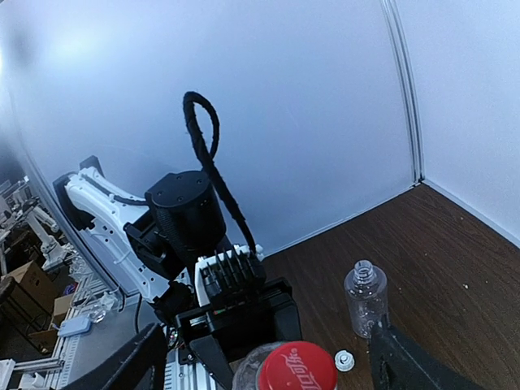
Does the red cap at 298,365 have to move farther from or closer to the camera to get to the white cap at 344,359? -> farther
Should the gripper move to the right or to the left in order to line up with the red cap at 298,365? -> right
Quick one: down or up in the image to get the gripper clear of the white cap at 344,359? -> up
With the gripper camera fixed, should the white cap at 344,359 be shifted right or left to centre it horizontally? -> left
